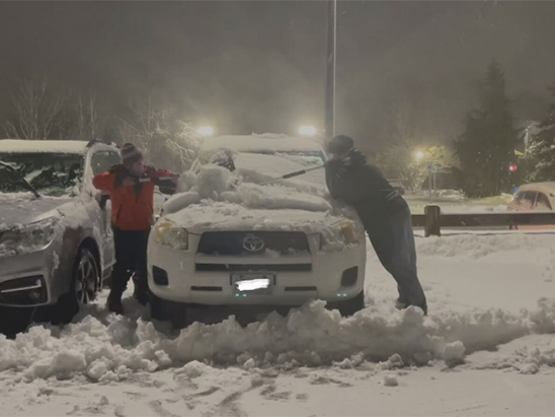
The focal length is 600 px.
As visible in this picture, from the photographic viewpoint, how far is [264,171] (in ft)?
21.5

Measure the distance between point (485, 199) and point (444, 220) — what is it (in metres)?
35.4

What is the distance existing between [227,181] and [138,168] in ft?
2.98

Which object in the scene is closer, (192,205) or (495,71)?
(192,205)

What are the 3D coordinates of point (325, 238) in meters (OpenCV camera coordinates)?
(0.40, 0.26, 5.03)

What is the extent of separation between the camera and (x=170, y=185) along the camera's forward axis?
626 centimetres

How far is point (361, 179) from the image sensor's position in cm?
595

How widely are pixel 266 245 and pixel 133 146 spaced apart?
6.57 feet

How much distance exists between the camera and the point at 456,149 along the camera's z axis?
178 feet

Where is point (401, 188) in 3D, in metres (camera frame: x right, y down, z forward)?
(1.29, -0.21, 6.24)

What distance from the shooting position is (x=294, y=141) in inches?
295

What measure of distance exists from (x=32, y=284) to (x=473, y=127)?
53422 mm

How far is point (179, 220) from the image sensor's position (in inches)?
205

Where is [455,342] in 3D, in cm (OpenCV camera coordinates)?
(141, 106, 477)

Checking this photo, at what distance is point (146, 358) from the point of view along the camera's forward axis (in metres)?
4.61

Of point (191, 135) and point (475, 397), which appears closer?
point (475, 397)

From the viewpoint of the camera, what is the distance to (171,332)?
209 inches

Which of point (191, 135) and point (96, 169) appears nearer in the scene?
point (96, 169)

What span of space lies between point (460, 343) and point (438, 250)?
228 inches

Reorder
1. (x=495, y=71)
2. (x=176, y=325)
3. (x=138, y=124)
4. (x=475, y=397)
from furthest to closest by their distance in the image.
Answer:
1. (x=495, y=71)
2. (x=138, y=124)
3. (x=176, y=325)
4. (x=475, y=397)

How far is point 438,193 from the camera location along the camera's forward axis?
61732 mm

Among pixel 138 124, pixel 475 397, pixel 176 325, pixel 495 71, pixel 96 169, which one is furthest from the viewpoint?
pixel 495 71

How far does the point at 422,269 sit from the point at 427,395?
4891mm
